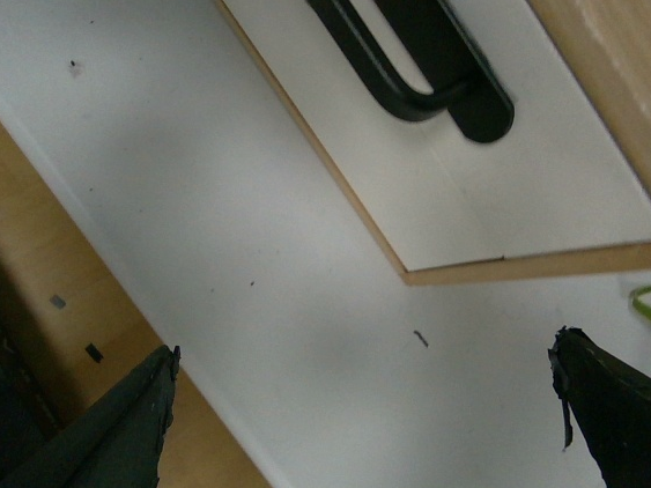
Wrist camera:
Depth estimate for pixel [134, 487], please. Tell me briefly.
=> 8.0 cm or so.
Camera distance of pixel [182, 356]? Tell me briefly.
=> Depth: 29.1 cm.
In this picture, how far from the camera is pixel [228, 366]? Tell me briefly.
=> Depth: 29.9 cm.
